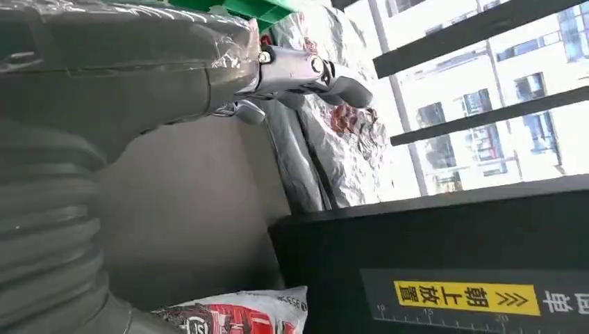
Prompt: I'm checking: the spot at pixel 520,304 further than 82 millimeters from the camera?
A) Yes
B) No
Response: A

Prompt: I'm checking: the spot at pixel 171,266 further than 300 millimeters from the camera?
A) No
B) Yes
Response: A

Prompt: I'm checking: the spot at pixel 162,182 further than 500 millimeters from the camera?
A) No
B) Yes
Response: A

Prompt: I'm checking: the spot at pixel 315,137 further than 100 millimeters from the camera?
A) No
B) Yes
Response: B

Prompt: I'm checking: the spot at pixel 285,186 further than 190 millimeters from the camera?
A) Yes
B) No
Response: A

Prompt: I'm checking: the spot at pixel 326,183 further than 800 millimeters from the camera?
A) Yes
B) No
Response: B

